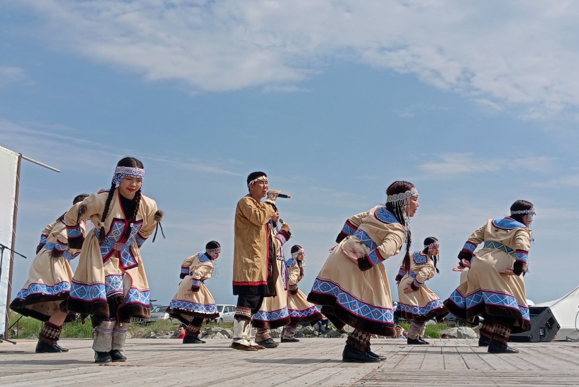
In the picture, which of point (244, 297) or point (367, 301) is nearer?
point (367, 301)

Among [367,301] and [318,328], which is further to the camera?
[318,328]

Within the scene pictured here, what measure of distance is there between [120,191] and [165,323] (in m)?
13.0

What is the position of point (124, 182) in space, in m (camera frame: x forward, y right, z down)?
(5.05, -1.36, -0.09)

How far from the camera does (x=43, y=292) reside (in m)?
6.77

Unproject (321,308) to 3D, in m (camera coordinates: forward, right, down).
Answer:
(5.41, 0.28, 1.01)

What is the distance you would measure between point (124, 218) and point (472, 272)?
14.0ft

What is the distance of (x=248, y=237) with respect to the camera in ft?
21.7

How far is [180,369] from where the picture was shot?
4406mm

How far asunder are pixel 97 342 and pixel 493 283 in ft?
14.6

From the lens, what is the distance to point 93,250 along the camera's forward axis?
495 cm

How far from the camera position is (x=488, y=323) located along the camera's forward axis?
766 cm

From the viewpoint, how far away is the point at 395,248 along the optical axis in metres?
5.10

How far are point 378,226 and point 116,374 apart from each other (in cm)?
249

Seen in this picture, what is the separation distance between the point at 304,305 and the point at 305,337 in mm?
4459

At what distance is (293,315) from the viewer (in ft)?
32.3

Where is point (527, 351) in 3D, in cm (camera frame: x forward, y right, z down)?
(736, 284, 189)

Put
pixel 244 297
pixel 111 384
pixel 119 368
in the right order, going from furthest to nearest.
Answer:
pixel 244 297, pixel 119 368, pixel 111 384

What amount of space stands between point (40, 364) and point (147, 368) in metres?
1.10

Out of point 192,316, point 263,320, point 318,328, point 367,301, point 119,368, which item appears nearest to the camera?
point 119,368

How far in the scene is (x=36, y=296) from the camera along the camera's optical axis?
22.1ft

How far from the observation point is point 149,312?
5.14 m

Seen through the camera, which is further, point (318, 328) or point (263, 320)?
point (318, 328)
